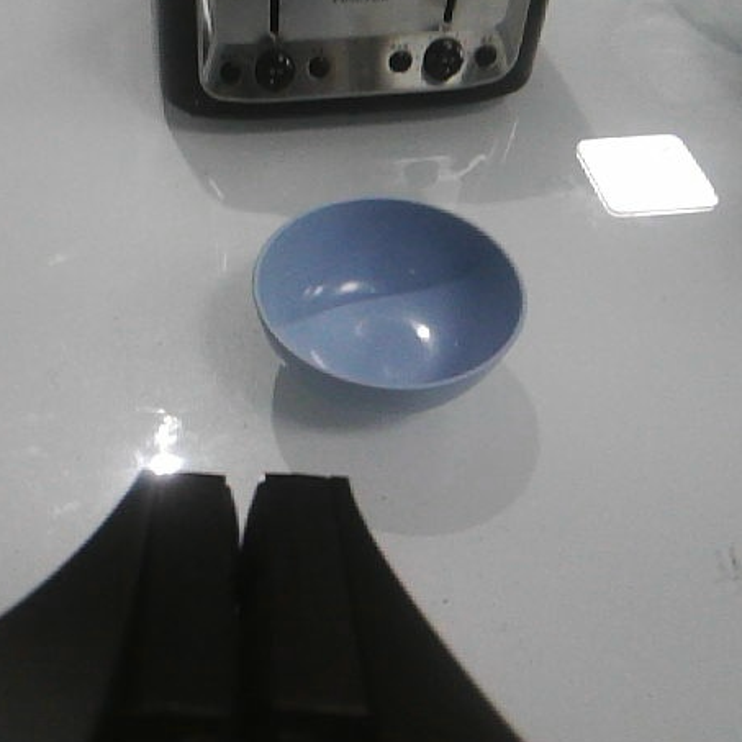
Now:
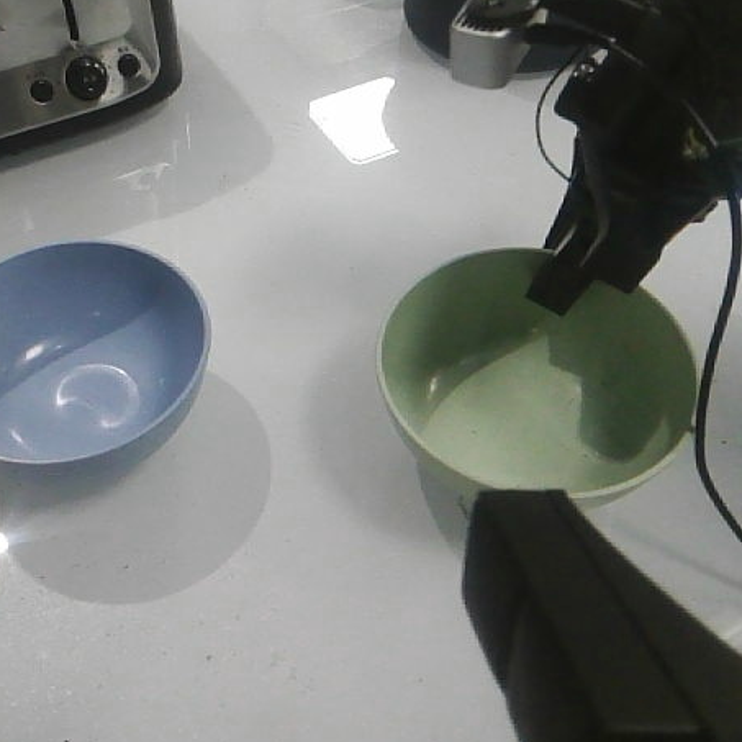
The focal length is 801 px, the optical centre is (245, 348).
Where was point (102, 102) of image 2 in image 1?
[449, 84]
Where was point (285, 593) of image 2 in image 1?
[530, 573]
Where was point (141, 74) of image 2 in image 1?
[496, 66]
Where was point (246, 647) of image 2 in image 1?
[483, 606]
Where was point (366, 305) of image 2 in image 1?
[668, 338]
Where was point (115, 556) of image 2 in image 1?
[376, 486]
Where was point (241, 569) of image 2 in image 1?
[491, 537]
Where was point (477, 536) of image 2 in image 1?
on the gripper
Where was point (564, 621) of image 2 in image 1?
on the gripper
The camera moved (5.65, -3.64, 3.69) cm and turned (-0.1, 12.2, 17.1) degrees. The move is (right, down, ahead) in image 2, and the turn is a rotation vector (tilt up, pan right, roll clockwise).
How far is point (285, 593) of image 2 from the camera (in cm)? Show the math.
In image 1: (530, 573)
Lens distortion: small
Corrected for the turn = (530, 573) rotated by (0.1, -12.2, -17.1) degrees = (400, 495)
Shift in x = 400 - 285 = 115 px
Pixels from centre = 400 - 245 = 155 px
Depth = (focal length · move right - pixels from centre · move ahead) / shift = (801 · 5.65 - 155 · 3.69) / 115 = (4525.65 - 571.95) / 115 = 3953.7 / 115 = 34.4 cm
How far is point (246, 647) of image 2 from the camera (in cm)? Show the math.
In image 1: (483, 606)
Lens distortion: small
Corrected for the turn = (483, 606) rotated by (0.1, -12.2, -17.1) degrees = (369, 539)
Shift in x = 369 - 246 = 123 px
Pixels from centre = 369 - 245 = 124 px
Depth = (focal length · move right - pixels from centre · move ahead) / shift = (801 · 5.65 - 124 · 3.69) / 123 = (4525.65 - 457.56) / 123 = 4068.09 / 123 = 33.1 cm
